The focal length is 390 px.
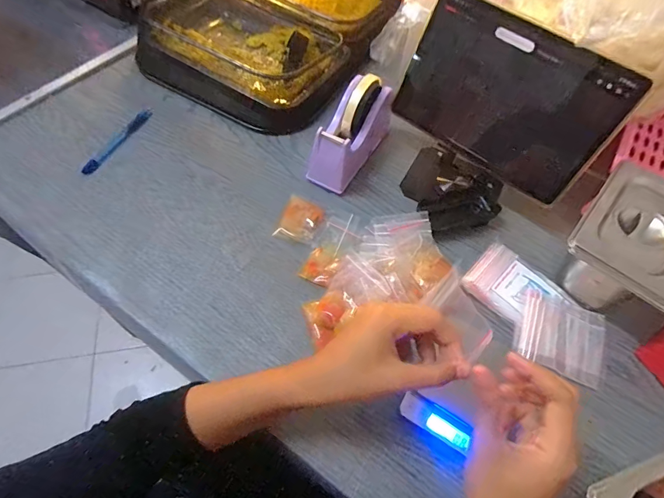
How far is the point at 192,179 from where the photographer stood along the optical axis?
54.2cm

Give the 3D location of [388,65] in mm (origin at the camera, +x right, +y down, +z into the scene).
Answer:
(101, -325, 696)

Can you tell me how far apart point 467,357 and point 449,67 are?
14.76 inches

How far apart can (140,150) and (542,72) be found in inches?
20.93

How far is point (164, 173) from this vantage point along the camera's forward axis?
54.6cm

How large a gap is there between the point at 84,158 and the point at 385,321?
0.502 m

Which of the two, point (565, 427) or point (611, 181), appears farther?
point (611, 181)

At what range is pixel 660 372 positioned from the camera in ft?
1.459

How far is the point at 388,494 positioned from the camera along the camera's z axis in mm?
379

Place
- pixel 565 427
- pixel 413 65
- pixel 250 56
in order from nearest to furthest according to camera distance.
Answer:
pixel 565 427, pixel 413 65, pixel 250 56

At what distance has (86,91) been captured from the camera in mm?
621

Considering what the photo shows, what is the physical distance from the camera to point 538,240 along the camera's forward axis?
0.516m

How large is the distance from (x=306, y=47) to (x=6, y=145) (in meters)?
0.474

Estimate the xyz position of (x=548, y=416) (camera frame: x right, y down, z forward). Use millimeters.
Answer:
(148, 114, 268)

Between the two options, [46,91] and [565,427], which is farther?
[46,91]

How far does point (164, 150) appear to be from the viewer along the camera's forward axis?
57.0 cm

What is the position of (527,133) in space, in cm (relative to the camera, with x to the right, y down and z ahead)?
(24.1, -14.2, 48.5)

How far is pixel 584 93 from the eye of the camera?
0.433m

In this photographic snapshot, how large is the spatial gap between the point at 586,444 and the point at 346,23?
2.262ft

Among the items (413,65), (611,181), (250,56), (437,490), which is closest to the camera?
(437,490)

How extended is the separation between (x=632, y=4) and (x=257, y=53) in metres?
0.545

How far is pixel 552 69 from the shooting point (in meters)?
0.444

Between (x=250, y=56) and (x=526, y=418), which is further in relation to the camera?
(x=250, y=56)
